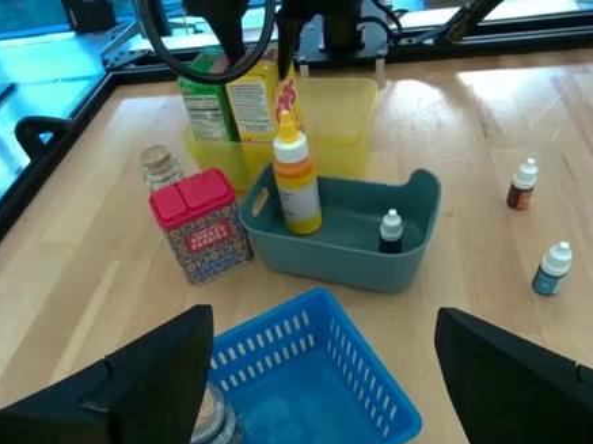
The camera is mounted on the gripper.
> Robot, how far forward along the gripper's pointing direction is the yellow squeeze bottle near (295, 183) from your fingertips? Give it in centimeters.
Estimated 27.1 centimeters.
